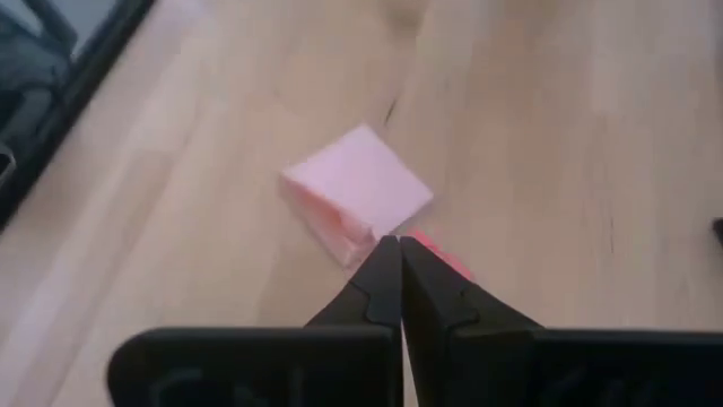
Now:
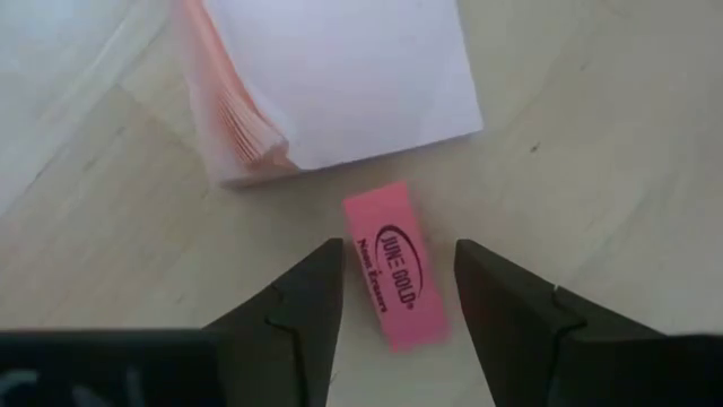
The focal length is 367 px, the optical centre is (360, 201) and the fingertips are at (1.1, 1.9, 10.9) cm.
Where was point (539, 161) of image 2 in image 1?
[463, 201]
